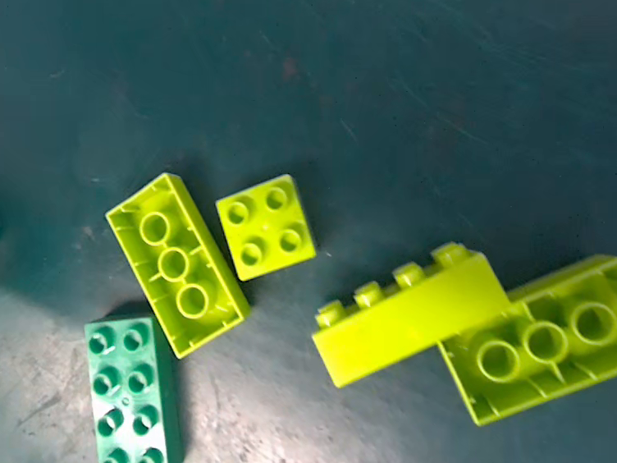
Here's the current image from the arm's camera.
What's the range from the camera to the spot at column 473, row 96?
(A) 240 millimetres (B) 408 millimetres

(A)

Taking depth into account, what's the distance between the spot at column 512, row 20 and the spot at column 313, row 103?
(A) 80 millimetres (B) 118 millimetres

(A)

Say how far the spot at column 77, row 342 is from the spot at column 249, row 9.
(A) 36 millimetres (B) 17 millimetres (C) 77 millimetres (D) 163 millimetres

(D)

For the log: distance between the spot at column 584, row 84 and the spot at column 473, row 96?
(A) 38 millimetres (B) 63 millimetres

(A)

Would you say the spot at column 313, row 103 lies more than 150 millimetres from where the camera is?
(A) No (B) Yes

(B)

